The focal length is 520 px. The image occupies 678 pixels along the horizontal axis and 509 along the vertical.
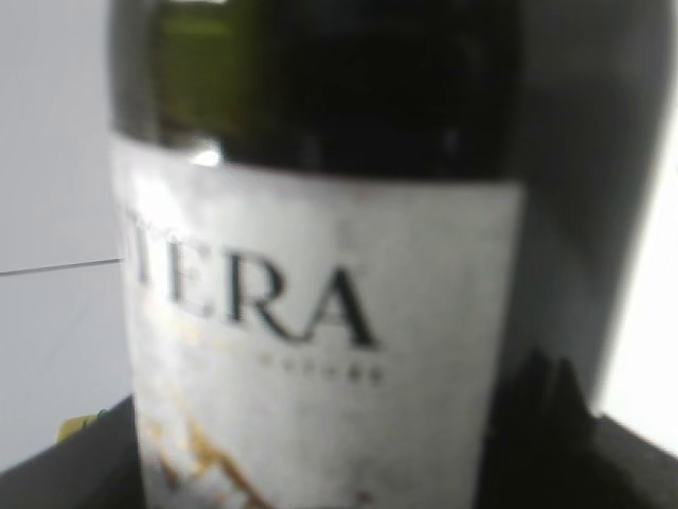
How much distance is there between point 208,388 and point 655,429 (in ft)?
0.71

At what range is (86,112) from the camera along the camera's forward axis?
0.38 m

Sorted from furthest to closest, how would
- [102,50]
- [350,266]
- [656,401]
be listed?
1. [102,50]
2. [656,401]
3. [350,266]

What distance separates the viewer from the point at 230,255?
56mm

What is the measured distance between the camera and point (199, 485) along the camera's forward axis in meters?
0.06

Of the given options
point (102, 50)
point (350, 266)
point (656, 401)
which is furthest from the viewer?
point (102, 50)

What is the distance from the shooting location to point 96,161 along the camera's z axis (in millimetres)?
386

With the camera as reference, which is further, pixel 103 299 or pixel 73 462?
pixel 103 299

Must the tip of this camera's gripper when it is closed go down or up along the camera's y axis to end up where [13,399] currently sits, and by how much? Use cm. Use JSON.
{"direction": "down", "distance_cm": 9.4}

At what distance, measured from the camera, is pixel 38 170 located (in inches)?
14.93

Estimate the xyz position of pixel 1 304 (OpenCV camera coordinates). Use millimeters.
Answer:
(-258, 49, 397)

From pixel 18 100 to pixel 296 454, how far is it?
0.40 meters

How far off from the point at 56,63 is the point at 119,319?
195 mm

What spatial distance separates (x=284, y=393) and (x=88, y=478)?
0.03m

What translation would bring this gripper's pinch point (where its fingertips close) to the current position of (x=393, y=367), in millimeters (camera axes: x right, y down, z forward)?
(3, -18, -63)

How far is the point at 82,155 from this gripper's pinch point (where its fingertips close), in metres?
0.34

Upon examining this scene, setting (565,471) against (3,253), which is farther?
(3,253)

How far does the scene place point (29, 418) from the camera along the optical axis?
42.2 cm

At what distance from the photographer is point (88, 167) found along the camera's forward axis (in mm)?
386

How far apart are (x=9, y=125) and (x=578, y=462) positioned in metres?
0.41

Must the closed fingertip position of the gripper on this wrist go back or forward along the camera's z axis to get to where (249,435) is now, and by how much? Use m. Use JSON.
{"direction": "back", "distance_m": 0.061}

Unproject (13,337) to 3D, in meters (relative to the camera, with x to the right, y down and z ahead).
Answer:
(-0.254, 0.076, 0.405)

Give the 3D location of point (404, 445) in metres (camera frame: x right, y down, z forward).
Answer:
(0.007, 0.023, 0.059)

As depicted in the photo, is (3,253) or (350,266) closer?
(350,266)

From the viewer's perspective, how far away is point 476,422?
2.45 inches

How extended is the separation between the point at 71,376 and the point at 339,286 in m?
0.44

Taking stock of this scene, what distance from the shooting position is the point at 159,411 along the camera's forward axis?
0.214 ft
